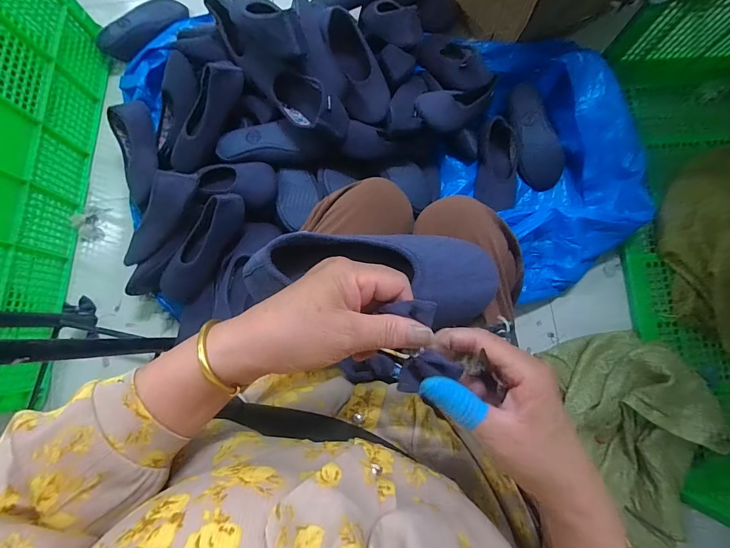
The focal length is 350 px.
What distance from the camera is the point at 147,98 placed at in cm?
91.6

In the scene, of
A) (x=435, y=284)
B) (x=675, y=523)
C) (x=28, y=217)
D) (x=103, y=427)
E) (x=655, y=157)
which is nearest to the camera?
(x=103, y=427)

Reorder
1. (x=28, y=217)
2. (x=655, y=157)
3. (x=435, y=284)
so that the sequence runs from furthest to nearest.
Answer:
1. (x=655, y=157)
2. (x=28, y=217)
3. (x=435, y=284)

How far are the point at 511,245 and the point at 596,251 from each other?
482 mm

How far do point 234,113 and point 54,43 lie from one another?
0.485 metres

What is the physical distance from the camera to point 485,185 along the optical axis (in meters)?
0.885

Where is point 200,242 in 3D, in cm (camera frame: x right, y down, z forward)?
(-34.5, -6.7, 74.4)

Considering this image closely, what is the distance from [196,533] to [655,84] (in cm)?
128.6

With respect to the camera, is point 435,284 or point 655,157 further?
point 655,157

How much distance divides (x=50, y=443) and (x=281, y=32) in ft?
2.285

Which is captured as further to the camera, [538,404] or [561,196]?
[561,196]

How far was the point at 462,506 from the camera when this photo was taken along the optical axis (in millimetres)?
242

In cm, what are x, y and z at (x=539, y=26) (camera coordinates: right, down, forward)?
(42.9, -60.7, 86.7)

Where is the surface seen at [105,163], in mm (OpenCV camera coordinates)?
(-730, -310, 996)

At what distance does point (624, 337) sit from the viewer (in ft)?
2.682

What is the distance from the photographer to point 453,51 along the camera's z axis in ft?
2.942

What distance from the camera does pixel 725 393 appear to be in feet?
2.664

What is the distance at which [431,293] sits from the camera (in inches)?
13.56

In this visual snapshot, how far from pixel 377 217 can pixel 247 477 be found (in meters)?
0.319

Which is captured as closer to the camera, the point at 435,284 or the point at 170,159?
the point at 435,284

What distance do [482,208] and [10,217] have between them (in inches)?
38.12

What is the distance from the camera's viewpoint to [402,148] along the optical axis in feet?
2.690

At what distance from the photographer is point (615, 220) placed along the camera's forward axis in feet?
2.529
